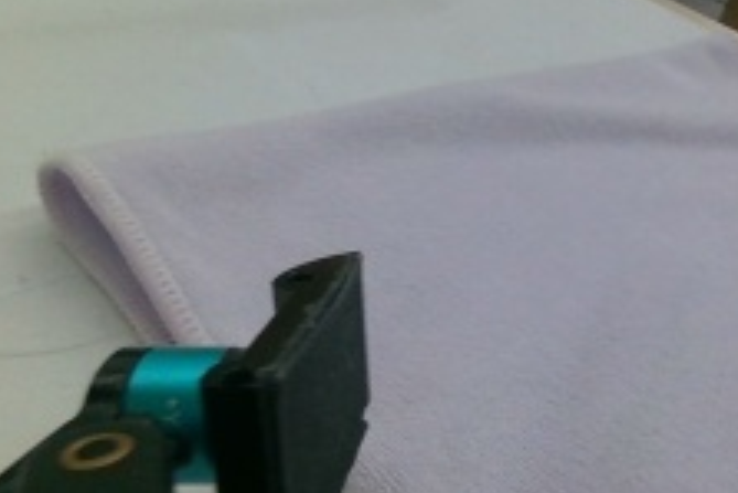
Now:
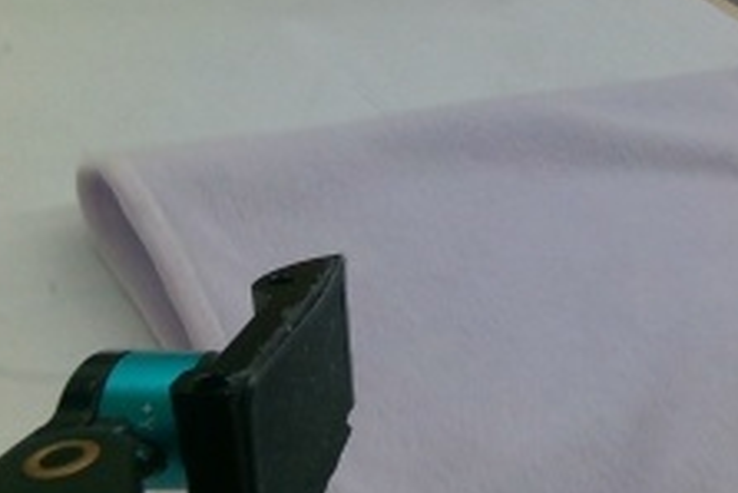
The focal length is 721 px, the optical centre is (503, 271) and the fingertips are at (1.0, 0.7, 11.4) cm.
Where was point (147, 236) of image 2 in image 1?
[108, 220]
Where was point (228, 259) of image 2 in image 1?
[186, 237]
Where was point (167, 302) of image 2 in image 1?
[131, 279]
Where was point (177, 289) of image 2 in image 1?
[139, 265]
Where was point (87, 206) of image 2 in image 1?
[50, 203]
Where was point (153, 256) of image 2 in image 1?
[116, 237]
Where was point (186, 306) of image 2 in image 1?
[150, 280]
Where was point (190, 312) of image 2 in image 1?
[154, 286]
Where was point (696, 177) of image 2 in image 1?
[632, 147]
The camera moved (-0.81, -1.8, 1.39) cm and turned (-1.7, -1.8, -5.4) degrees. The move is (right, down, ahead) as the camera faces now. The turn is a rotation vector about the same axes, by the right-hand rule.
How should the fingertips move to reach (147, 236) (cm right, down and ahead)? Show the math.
Match in image 1: (108, 220)
Lens distortion: small
Corrected for the turn = (108, 220) rotated by (1.7, 1.8, 5.4) degrees = (143, 164)
Parallax in y = 164 − 236 = -72 px
Pixels from centre = 164 − 271 = -107 px
Depth = (focal length × move down − pixels from centre × move ahead) ÷ parallax = (721 × (-1.8) − (-107) × 1.39) ÷ (-72) = (-1297.8 − (-148.73)) ÷ (-72) = -1149.07 ÷ (-72) = 16.0 cm
Right of the camera = (x − centre x) × depth ÷ focal length = (147 − 503) × 16.0 ÷ 721 = -7.9 cm
Down from the camera = (y − centre y) × depth ÷ focal length = (236 − 271) × 16.0 ÷ 721 = -0.8 cm
From the fingertips = (right, down, depth) − fingertips = (-7.9, -0.8, 16.0) − (1.0, 0.7, 11.4) = (-8.9, -1.5, 4.6) cm
Between the fingers? no
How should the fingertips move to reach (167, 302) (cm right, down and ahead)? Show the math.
Match in image 1: (131, 279)
Lens distortion: small
Corrected for the turn = (131, 279) rotated by (1.7, 1.8, 5.4) degrees = (161, 224)
Parallax in y = 224 − 302 = -78 px
Pixels from centre = 224 − 271 = -47 px
Depth = (focal length × move down − pixels from centre × move ahead) ÷ parallax = (721 × (-1.8) − (-47) × 1.39) ÷ (-78) = (-1297.8 − (-65.33)) ÷ (-78) = -1232.47 ÷ (-78) = 15.8 cm
Right of the camera = (x − centre x) × depth ÷ focal length = (167 − 503) × 15.8 ÷ 721 = -7.4 cm
Down from the camera = (y − centre y) × depth ÷ focal length = (302 − 271) × 15.8 ÷ 721 = 0.7 cm
From the fingertips = (right, down, depth) − fingertips = (-7.4, 0.7, 15.8) − (1.0, 0.7, 11.4) = (-8.4, 0.0, 4.4) cm
Between the fingers? no
